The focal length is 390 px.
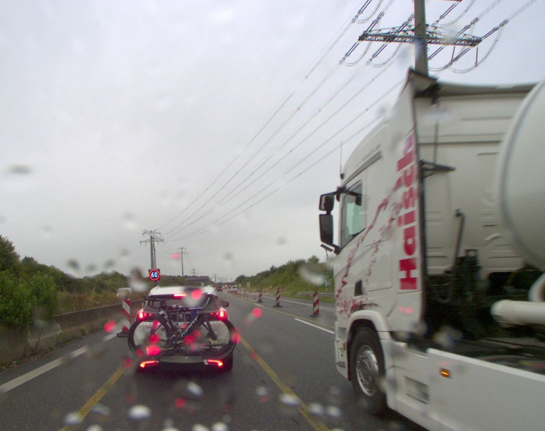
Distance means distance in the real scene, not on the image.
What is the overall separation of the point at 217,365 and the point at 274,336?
6.23 m

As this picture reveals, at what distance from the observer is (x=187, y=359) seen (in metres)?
5.42

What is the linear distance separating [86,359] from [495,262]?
725 cm

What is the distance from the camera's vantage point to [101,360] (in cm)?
727

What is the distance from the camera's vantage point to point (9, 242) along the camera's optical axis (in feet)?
204

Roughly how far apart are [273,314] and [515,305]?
58.3 feet

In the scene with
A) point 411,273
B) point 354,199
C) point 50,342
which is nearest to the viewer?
point 411,273

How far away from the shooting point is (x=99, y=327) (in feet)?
42.1

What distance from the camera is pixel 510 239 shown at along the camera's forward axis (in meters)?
3.96

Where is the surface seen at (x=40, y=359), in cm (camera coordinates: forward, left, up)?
(715, 492, -295)

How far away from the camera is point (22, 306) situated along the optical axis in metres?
7.35

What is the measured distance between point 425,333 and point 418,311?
0.69 ft

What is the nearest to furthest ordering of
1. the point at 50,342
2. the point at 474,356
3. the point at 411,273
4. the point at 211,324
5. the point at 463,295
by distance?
1. the point at 474,356
2. the point at 463,295
3. the point at 411,273
4. the point at 211,324
5. the point at 50,342

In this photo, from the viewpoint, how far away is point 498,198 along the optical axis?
3.96 m

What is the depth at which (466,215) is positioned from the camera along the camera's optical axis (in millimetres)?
3947

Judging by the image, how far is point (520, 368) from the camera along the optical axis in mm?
3213

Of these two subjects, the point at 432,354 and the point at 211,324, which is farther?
the point at 211,324

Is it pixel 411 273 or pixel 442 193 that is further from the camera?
pixel 411 273

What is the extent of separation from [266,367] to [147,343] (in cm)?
229

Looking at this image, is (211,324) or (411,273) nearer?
(411,273)

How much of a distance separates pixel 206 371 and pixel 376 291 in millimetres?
2639

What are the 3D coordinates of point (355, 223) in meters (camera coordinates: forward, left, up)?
(5.60, -1.03, -0.14)

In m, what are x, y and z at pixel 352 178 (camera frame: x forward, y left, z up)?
(5.90, -1.02, 0.46)
